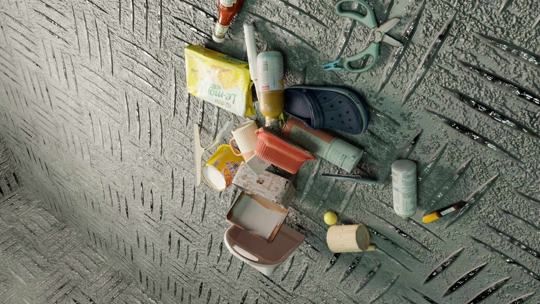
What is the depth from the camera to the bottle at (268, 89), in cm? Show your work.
Opposite edges: (270, 50), (271, 127)
Real size across the line of sight ≈ 19.7 cm
Size in pixels = √((271 - 270)² + (127 - 50)²) = 77 px
Focal length ≈ 390 px
Depth = focal length × real size / size in pixels = 390 × 19.7 / 77 = 99.8 cm
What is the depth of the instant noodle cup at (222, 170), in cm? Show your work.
Opposite edges: (233, 153), (207, 185)
Real size across the line of sight ≈ 14.0 cm
Size in pixels = √((233 - 207)² + (185 - 153)²) = 41 px
Depth = focal length × real size / size in pixels = 390 × 14.0 / 41 = 133.2 cm
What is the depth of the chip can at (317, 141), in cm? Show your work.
Opposite edges: (283, 126), (358, 163)
Real size across the line of sight ≈ 22.3 cm
Size in pixels = √((358 - 283)² + (163 - 126)²) = 84 px
Depth = focal length × real size / size in pixels = 390 × 22.3 / 84 = 103.5 cm
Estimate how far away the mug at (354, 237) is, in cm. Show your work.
Opposite edges: (326, 238), (370, 237)
Real size across the line of sight ≈ 13.5 cm
Size in pixels = √((370 - 326)² + (238 - 237)²) = 44 px
Depth = focal length × real size / size in pixels = 390 × 13.5 / 44 = 119.7 cm
